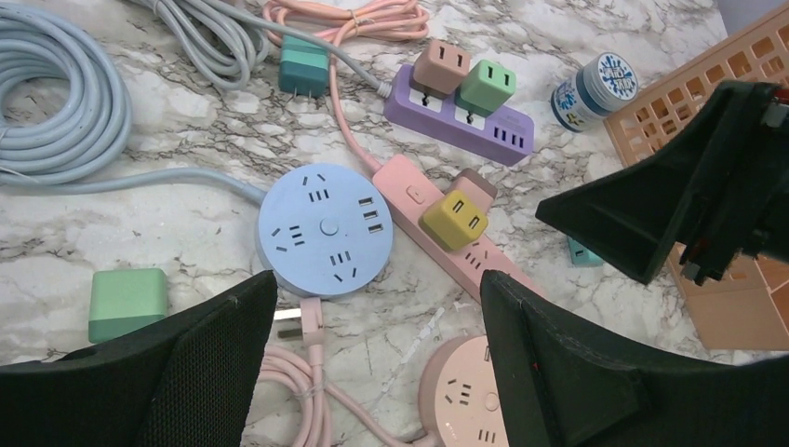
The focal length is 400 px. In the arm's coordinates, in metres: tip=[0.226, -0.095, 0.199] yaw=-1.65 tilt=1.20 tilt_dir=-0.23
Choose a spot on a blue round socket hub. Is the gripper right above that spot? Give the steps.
Blue round socket hub: pixel (324, 218)
Where the gripper would land: (307, 314)
Offset right in the picture ≈ 0.009 m
Offset up in the picture ≈ 0.075 m
Picture right, in the arm's axes = (cos(yaw), sin(yaw)) = (cos(-1.65), sin(-1.65)) = (-0.079, -0.997)
Picture up, in the arm's axes = (-sin(yaw), cos(yaw)) = (0.997, -0.079)
Move = offset right · picture right + offset up · picture up = 0.009 · (-0.079, -0.997) + 0.075 · (0.997, -0.079) = (0.074, -0.015) m
New position = tip + move = (0.226, -0.095) + (0.074, -0.015) = (0.300, -0.110) m
Length of the move = √(0.074² + (-0.015)²) = 0.076 m
Lined up (within 0.02 m)? 0.076 ≥ 0.02, so no
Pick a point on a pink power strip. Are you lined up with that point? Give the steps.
Pink power strip: pixel (409, 191)
Where the gripper would land: (307, 314)
Offset right in the picture ≈ 0.084 m
Offset up in the picture ≈ 0.109 m
Picture right, in the arm's axes = (cos(yaw), sin(yaw)) = (cos(-1.65), sin(-1.65)) = (-0.079, -0.997)
Picture up, in the arm's axes = (-sin(yaw), cos(yaw)) = (0.997, -0.079)
Move = offset right · picture right + offset up · picture up = 0.084 · (-0.079, -0.997) + 0.109 · (0.997, -0.079) = (0.102, -0.092) m
New position = tip + move = (0.226, -0.095) + (0.102, -0.092) = (0.328, -0.187) m
Length of the move = √(0.102² + (-0.092)²) = 0.137 m
Lined up (within 0.02 m)? 0.137 ≥ 0.02, so no
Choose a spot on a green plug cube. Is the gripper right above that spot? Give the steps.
Green plug cube: pixel (486, 88)
Where the gripper would land: (307, 314)
Offset right in the picture ≈ 0.143 m
Offset up in the picture ≈ 0.203 m
Picture right, in the arm's axes = (cos(yaw), sin(yaw)) = (cos(-1.65), sin(-1.65)) = (-0.079, -0.997)
Picture up, in the arm's axes = (-sin(yaw), cos(yaw)) = (0.997, -0.079)
Move = offset right · picture right + offset up · picture up = 0.143 · (-0.079, -0.997) + 0.203 · (0.997, -0.079) = (0.191, -0.159) m
New position = tip + move = (0.226, -0.095) + (0.191, -0.159) = (0.417, -0.254) m
Length of the move = √(0.191² + (-0.159)²) = 0.249 m
Lined up (within 0.02 m)? 0.249 ≥ 0.02, so no
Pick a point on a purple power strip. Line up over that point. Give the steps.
Purple power strip: pixel (497, 137)
Where the gripper would land: (307, 314)
Offset right in the picture ≈ 0.181 m
Offset up in the picture ≈ 0.182 m
Picture right, in the arm's axes = (cos(yaw), sin(yaw)) = (cos(-1.65), sin(-1.65)) = (-0.079, -0.997)
Picture up, in the arm's axes = (-sin(yaw), cos(yaw)) = (0.997, -0.079)
Move = offset right · picture right + offset up · picture up = 0.181 · (-0.079, -0.997) + 0.182 · (0.997, -0.079) = (0.167, -0.195) m
New position = tip + move = (0.226, -0.095) + (0.167, -0.195) = (0.393, -0.290) m
Length of the move = √(0.167² + (-0.195)²) = 0.257 m
Lined up before moving (within 0.02 m)? 0.257 ≥ 0.02, so no
